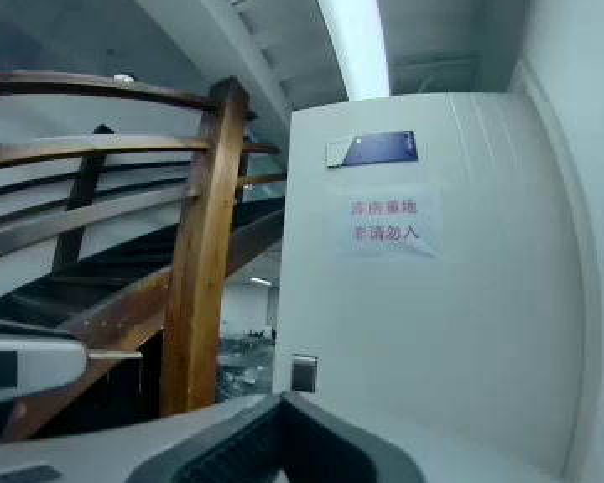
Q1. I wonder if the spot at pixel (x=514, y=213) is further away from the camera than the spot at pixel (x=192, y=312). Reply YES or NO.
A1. NO

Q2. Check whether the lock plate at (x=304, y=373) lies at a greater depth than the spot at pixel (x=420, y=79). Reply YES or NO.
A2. NO

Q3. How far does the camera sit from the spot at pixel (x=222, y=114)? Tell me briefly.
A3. Roughly 100 cm from the viewpoint.

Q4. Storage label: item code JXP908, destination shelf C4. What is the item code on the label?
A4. The item code is JXP908.

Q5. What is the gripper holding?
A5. Nothing visible

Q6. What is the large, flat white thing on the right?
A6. Door

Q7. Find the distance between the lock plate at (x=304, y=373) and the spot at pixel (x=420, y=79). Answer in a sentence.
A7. My estimate is 156 cm.

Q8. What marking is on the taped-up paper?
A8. Red Chinese characters

